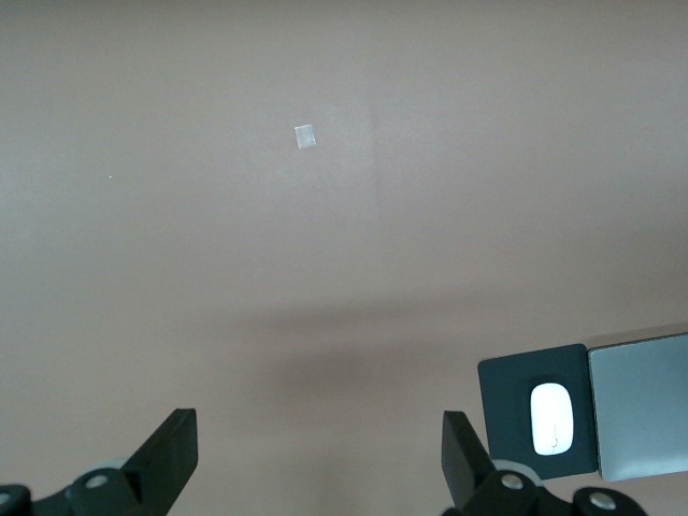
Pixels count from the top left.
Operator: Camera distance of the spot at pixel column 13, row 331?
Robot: Roughly 60.8 cm from the viewpoint.
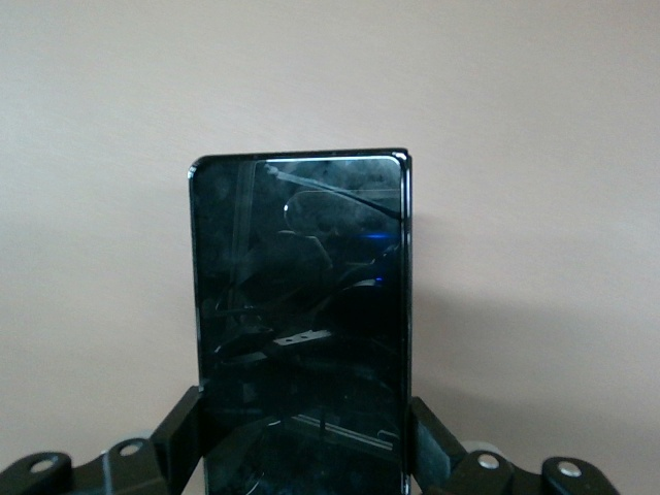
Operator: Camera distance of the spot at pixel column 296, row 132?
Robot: Roughly 20.4 cm from the viewpoint.
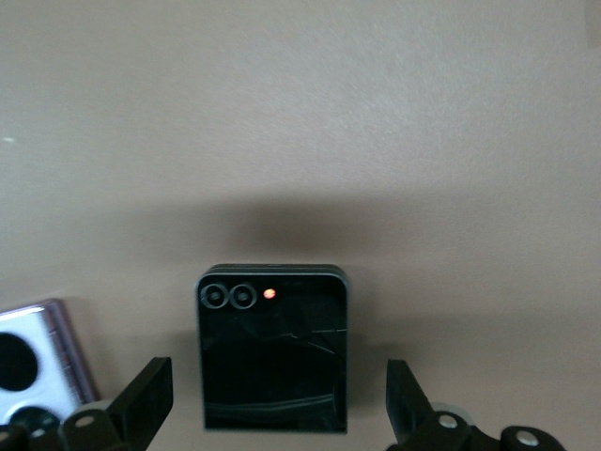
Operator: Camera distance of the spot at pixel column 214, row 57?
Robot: Roughly 16.4 cm from the viewpoint.
